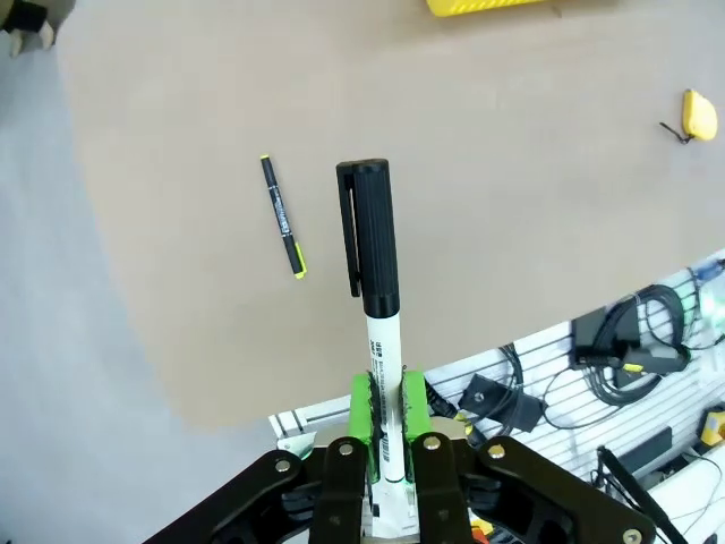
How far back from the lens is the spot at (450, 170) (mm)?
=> 415
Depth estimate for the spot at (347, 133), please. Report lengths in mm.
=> 408
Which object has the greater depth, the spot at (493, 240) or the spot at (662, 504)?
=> spot at (662, 504)
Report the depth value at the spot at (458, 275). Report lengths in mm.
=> 439
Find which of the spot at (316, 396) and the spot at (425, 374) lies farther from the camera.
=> spot at (425, 374)
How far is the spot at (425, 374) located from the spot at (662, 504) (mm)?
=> 653
